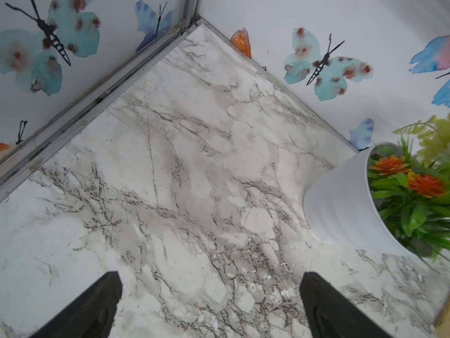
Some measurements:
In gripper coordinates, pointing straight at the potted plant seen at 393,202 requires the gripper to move down.
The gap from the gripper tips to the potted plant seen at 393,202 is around 23.0 centimetres.
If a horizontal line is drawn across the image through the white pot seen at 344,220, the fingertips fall below it.
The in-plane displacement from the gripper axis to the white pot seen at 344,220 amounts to 16.7 centimetres to the right and 6.7 centimetres down.
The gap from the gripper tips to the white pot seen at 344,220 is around 21.8 centimetres.
